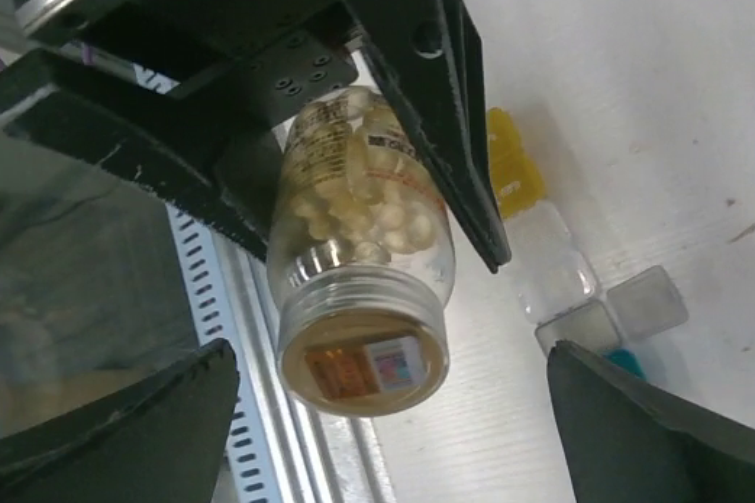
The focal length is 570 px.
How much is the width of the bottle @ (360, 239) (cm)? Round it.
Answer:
5 centimeters
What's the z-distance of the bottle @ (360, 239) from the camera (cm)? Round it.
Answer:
13 centimeters
